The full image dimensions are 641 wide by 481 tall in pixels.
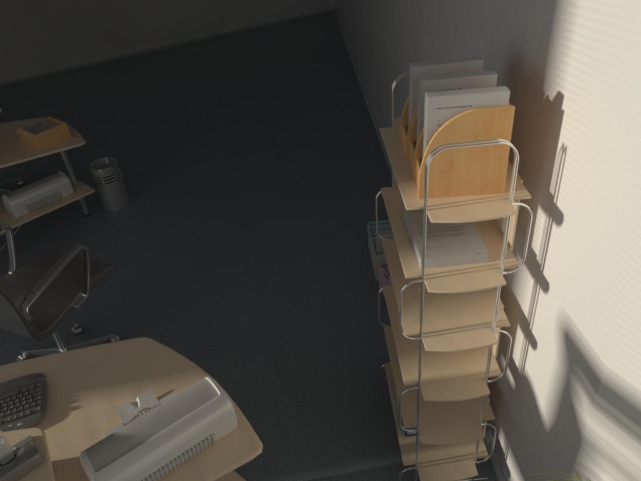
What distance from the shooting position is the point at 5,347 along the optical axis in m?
3.23

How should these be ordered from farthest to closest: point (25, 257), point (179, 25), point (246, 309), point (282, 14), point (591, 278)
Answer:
point (282, 14) → point (179, 25) → point (25, 257) → point (246, 309) → point (591, 278)

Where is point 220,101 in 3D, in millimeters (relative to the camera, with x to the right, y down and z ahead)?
(-1112, -1544, 6183)

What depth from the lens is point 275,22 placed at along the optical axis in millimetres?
8805

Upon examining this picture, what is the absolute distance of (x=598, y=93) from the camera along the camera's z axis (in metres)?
1.28

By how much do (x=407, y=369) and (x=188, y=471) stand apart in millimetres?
839

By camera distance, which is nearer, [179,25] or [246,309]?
[246,309]

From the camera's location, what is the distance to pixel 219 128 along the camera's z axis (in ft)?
18.3

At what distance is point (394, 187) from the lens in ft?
7.04

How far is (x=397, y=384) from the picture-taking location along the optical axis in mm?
2305

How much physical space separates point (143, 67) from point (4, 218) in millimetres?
4149

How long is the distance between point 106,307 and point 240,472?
152 cm

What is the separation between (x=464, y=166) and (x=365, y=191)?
111 inches

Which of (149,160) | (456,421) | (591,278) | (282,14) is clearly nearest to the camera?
(591,278)

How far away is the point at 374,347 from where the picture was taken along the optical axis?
3.00m

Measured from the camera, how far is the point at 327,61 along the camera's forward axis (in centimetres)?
705

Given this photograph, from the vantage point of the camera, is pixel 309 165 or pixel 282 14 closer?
pixel 309 165

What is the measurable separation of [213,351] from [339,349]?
701 millimetres

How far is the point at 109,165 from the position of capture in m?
4.40

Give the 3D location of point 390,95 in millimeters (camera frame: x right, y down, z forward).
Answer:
(548, -1137, 4356)

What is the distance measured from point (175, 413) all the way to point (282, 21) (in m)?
8.23

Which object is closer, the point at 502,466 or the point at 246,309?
the point at 502,466

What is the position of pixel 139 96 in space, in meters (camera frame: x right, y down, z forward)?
(-2.13, -1.70, 6.55)
